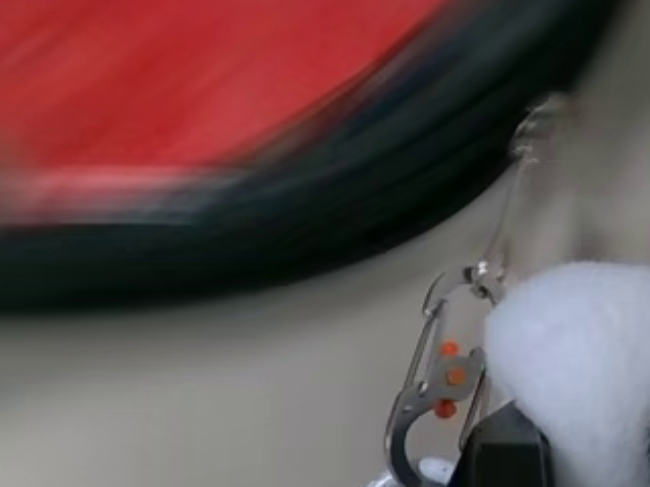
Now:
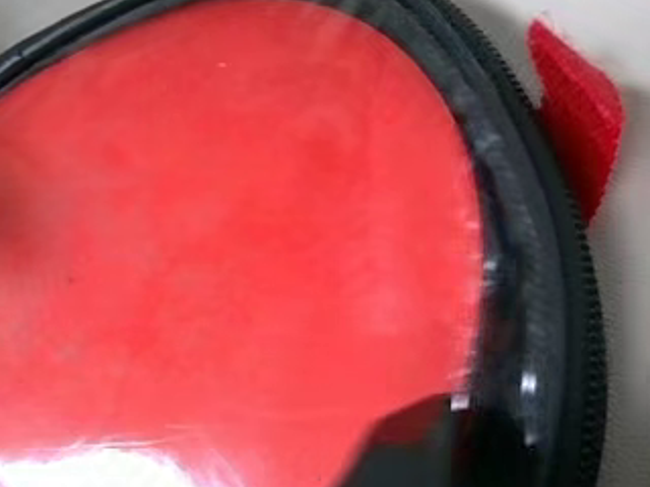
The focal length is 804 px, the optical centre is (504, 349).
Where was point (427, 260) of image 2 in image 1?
out of view
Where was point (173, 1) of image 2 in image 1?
out of view
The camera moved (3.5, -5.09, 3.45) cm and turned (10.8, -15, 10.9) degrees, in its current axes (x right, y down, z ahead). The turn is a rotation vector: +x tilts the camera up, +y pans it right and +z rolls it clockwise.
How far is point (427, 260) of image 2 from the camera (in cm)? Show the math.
Match in image 1: out of view, so can't triangulate
Depth ≈ 11.0 cm
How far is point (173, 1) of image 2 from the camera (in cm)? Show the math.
Match in image 1: out of view, so can't triangulate
Depth ≈ 16.0 cm
